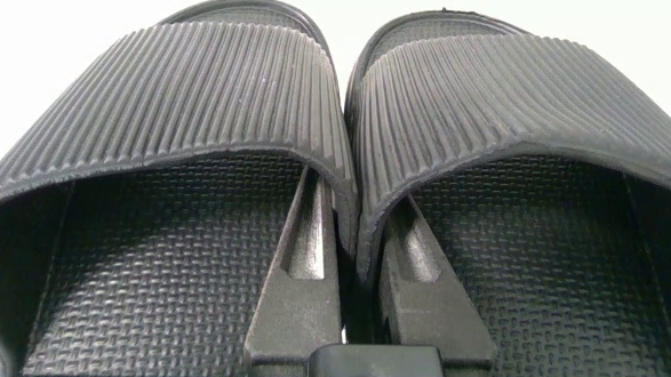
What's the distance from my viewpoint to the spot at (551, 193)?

4.4 inches

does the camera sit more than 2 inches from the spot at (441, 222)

Yes

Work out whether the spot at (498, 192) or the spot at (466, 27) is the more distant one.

The spot at (466, 27)

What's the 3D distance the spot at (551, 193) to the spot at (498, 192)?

0.6 inches

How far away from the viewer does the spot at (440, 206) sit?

4.3 inches

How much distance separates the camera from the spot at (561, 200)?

4.4 inches

